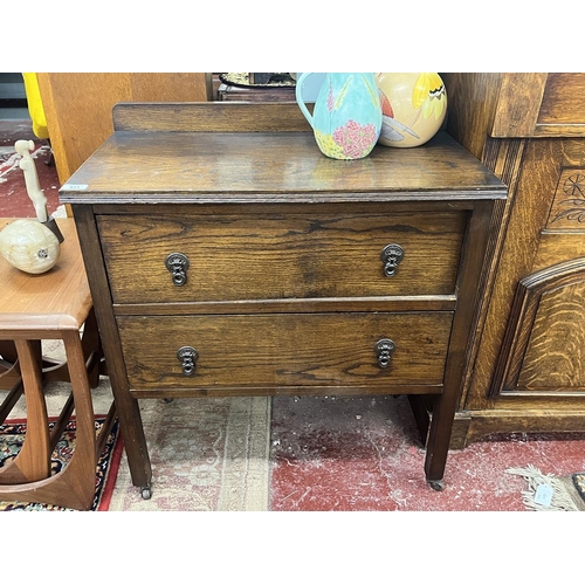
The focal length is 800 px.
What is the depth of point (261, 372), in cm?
164.1
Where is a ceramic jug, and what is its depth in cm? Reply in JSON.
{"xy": [344, 114], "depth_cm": 149.9}
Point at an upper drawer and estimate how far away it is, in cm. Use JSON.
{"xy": [280, 255], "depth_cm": 149.5}
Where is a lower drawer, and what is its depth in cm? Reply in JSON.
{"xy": [286, 351], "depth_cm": 161.4}
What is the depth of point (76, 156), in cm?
188.2
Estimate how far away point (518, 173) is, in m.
1.586
